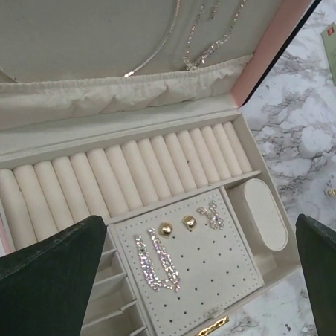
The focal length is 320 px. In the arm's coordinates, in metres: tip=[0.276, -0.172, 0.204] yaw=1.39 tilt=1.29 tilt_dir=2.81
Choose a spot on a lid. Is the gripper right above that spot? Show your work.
Lid: at (82, 37)
Where the gripper would land: (136, 256)
Offset right in the picture: about -0.062 m
Offset up in the picture: about 0.113 m
Picture right, in the arm's axes = (cos(yaw), sin(yaw)) = (cos(1.39), sin(1.39)) = (0.180, 0.984)
Picture up, in the arm's axes = (-sin(yaw), cos(yaw)) = (-0.984, 0.180)
Move = offset right * picture right + offset up * picture up = -0.062 * (0.180, 0.984) + 0.113 * (-0.984, 0.180) = (-0.122, -0.041) m
Target = tip + move = (0.276, -0.172) + (-0.122, -0.041) = (0.154, -0.213) m
Length of the move = sqrt((-0.122)^2 + (-0.041)^2) = 0.129 m
Lined up (within 0.02 m)? 0.129 >= 0.02, so no
